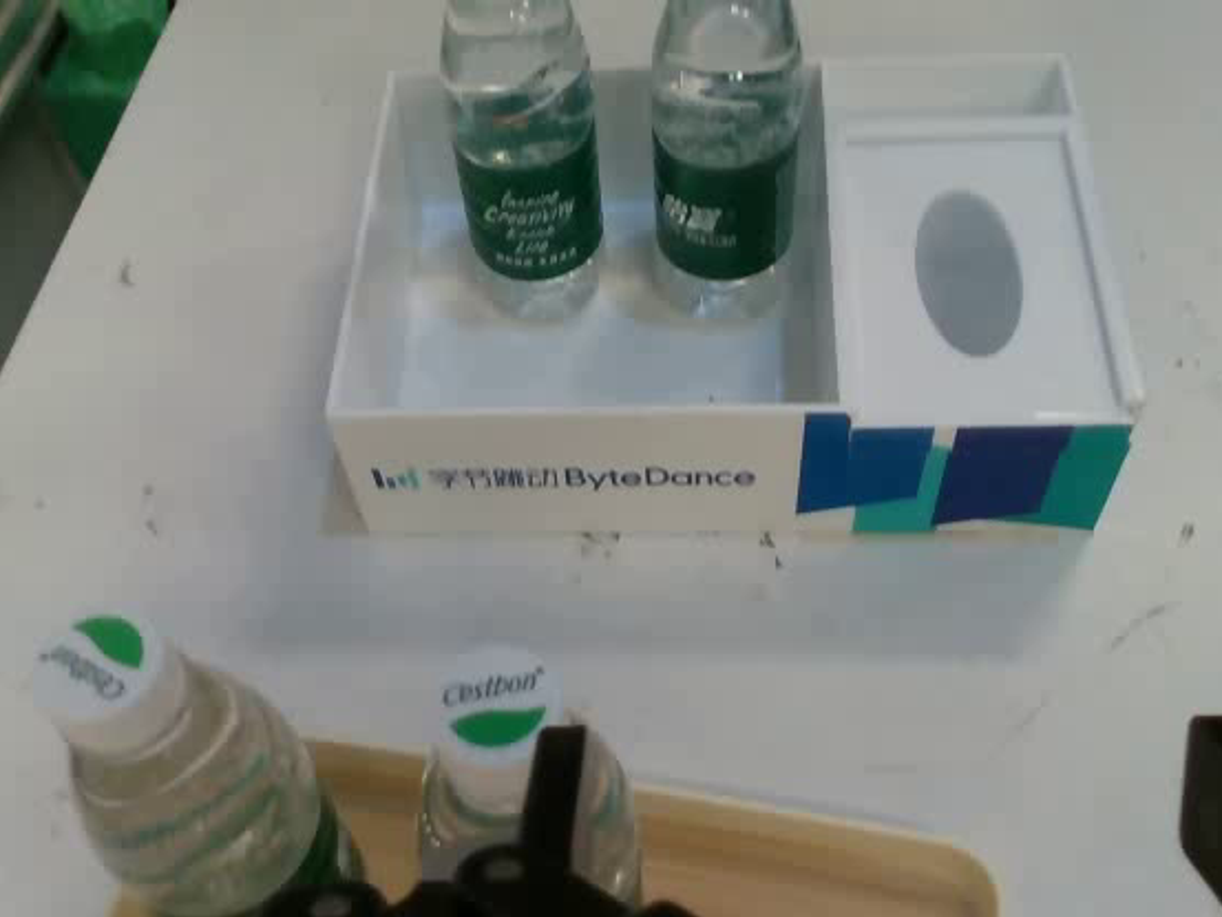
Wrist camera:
(1) Say someone nudges the green-and-white cap at (x=111, y=683) straight away from the middle of the picture. Would it slide left or right?
[1] right
[2] left
Solution: 2
(2) If the goal is to get the white box at (x=838, y=414) nearer the photo's vertical midline, should I tap its left or right side?
[1] right
[2] left
Solution: 1
